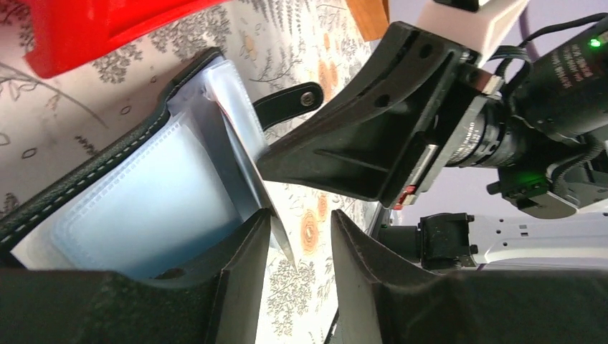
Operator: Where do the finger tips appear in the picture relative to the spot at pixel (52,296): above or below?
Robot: Above.
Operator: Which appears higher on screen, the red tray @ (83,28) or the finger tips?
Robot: The red tray @ (83,28).
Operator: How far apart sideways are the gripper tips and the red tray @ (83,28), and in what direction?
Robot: Left by 1.9 in.
